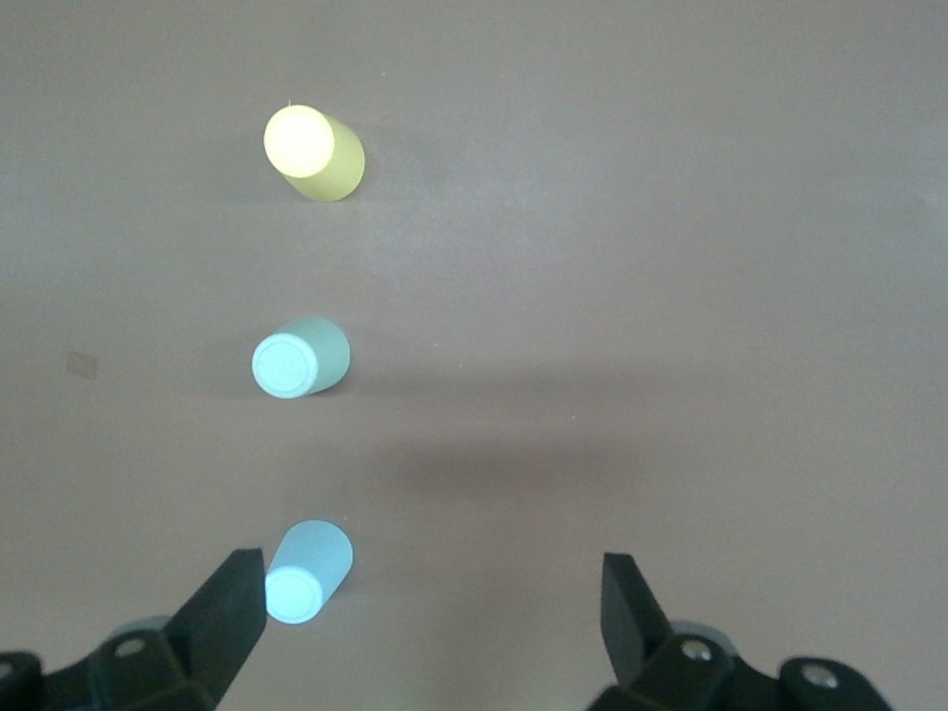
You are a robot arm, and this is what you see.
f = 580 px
Width across the light blue tumbler at 311,563, please. 6 cm
Quick one: depth of the light blue tumbler at 311,563? 52 cm
